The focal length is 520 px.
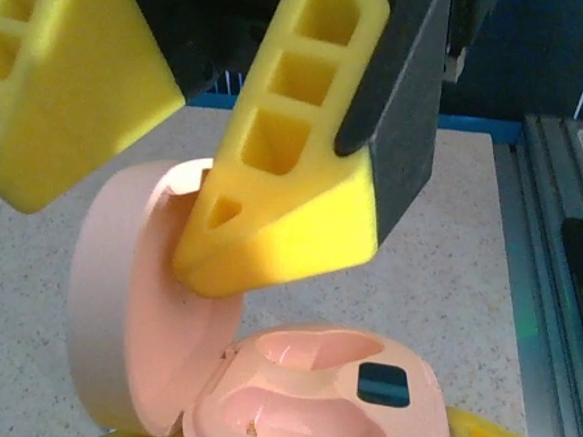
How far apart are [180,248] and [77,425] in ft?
1.098

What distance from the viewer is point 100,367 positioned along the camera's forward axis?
68 mm

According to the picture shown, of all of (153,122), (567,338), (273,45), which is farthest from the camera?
(567,338)

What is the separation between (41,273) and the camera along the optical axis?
0.475 m

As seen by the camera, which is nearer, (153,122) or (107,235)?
(107,235)

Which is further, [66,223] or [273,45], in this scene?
[66,223]

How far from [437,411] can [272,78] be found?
0.198ft

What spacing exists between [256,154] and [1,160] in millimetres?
54

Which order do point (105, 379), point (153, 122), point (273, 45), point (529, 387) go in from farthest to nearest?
point (529, 387), point (153, 122), point (273, 45), point (105, 379)

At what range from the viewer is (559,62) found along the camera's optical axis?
2.018 ft

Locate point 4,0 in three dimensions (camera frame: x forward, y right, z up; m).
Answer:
(0.111, -0.060, 0.045)

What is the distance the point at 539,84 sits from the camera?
635 mm

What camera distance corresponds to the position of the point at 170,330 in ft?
0.282

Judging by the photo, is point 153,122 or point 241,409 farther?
point 153,122

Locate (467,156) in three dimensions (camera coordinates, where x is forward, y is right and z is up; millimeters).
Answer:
(600, 205, 71)

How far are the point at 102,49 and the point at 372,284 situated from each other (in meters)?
0.366

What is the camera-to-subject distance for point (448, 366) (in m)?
0.385

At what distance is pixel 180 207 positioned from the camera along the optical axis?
0.086m

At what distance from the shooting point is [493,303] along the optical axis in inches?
16.92

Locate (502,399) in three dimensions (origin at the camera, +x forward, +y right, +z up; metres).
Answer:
(0.362, 0.154, -0.132)

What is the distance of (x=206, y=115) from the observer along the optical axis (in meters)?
0.690

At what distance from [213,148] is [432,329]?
0.345 m

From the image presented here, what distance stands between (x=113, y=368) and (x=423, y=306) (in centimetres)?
39.2
